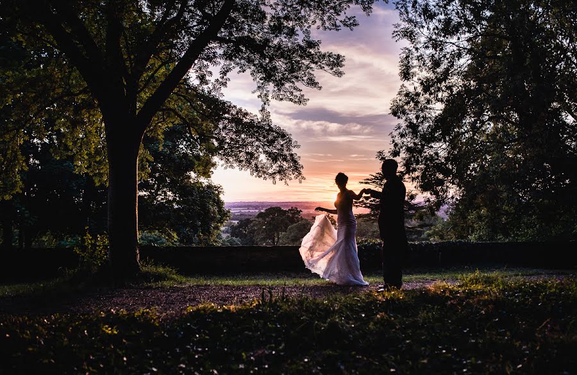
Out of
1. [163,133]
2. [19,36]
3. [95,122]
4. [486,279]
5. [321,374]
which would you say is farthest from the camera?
[163,133]

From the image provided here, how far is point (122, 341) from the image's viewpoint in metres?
5.17

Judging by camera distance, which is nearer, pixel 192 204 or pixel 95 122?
pixel 95 122

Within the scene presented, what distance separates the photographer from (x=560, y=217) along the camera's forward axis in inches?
659

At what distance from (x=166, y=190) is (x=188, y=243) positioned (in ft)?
11.6

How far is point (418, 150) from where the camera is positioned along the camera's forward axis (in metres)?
14.9

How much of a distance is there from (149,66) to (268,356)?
12.7m

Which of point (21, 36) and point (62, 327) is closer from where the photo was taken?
point (62, 327)

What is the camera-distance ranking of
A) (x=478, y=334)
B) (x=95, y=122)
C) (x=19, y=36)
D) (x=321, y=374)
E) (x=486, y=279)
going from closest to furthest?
(x=321, y=374)
(x=478, y=334)
(x=486, y=279)
(x=19, y=36)
(x=95, y=122)

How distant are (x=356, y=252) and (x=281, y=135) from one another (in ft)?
16.1

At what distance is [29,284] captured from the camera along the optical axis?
12664 mm

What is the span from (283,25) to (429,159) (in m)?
7.01

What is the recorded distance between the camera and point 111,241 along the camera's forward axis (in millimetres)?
11102

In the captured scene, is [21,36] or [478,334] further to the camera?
[21,36]

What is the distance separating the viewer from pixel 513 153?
648 inches

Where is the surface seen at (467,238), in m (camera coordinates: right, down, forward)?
(12.51, 3.55, 29.42)

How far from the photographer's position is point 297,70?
13.2 metres

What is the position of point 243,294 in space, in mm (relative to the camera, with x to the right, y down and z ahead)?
(-960, 2307, 9047)

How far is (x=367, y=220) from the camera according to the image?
47.0 m

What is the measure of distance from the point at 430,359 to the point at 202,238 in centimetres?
2198

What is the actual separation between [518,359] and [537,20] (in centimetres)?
1355

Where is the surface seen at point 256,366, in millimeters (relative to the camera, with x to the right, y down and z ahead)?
(-350, 1970, 4625)

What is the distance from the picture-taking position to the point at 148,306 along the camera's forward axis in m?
7.53
